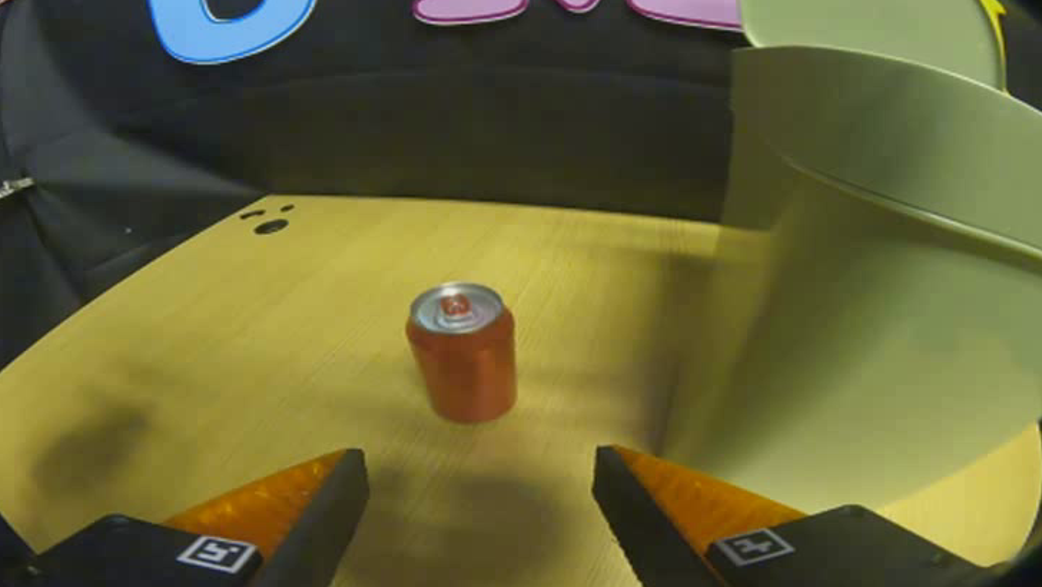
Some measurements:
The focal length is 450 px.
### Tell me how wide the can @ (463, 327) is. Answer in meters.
0.064 m

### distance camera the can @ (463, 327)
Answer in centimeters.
27.6 cm

